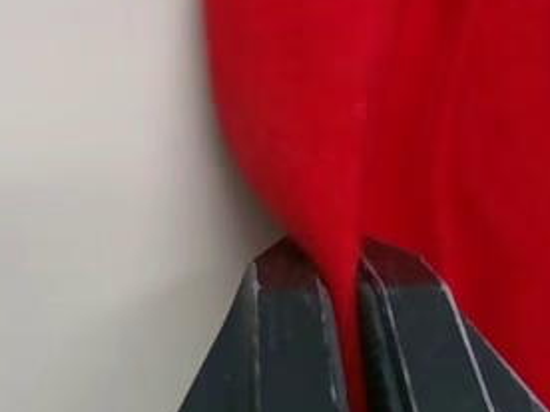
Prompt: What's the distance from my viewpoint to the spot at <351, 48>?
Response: It's roughly 11.3 centimeters from the lens.

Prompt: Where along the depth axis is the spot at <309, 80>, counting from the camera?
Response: Depth: 10.7 centimeters.

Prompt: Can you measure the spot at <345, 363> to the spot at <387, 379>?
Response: Roughly 0.7 centimeters.

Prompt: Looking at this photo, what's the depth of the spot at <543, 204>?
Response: Close to 11.2 centimeters.

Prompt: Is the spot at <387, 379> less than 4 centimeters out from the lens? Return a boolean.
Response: false

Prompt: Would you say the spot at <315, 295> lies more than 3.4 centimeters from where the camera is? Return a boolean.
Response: true

